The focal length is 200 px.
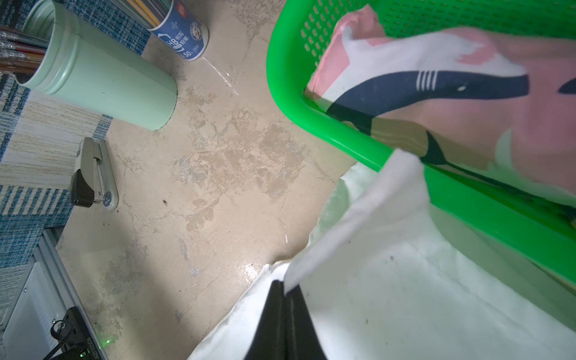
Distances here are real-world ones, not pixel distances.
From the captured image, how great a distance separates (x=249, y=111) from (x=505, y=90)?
264 mm

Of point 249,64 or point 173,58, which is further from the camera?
point 173,58

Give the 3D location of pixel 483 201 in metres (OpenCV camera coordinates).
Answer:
(0.112, 0.012, 0.114)

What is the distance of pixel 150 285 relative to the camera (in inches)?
13.51

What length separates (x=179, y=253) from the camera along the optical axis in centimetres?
32.5

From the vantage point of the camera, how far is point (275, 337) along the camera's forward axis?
6.2cm

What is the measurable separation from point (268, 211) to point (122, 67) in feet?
0.923

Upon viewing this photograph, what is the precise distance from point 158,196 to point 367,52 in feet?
1.225

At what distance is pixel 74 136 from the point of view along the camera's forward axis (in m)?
0.456

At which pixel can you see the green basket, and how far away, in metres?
(342, 133), 0.149 metres

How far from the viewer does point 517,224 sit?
10.7 cm

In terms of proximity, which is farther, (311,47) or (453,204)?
(311,47)

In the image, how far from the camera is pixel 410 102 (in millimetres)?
144

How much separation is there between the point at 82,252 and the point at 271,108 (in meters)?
0.501

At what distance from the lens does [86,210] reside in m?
0.444

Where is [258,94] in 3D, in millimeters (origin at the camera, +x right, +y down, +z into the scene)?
(-39, -116, 299)

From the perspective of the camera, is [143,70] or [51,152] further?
[51,152]

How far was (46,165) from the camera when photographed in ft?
1.457
